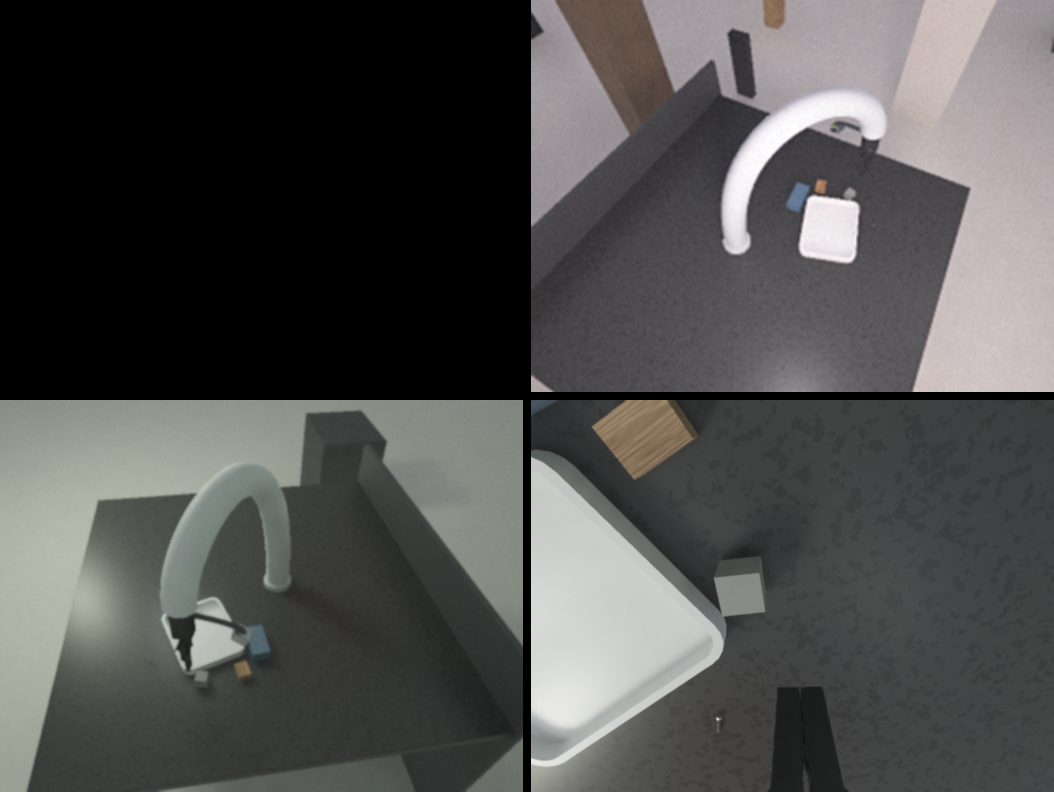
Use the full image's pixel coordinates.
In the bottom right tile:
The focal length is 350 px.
Looking at the tray at (603, 615) and the bolt at (718, 719), what sits nearer the lens is the tray.
In camera coordinates, the block at (740, 586) has a depth of 0.236 meters.
The depth of the surface at (683, 695) exceeds that of the surface at (640, 458) by 0.113 meters.
The real-world distance between the surface at (698, 745) and the tray at (603, 615) is approximately 0.163 meters.
Behind the surface at (614, 544), at a greater camera distance, sits the surface at (698, 745), by 0.104 meters.
Between the surface at (930, 649) and the surface at (959, 503), the one closer to the camera is the surface at (959, 503).
The surface at (724, 708) sits 0.328 meters from the camera.
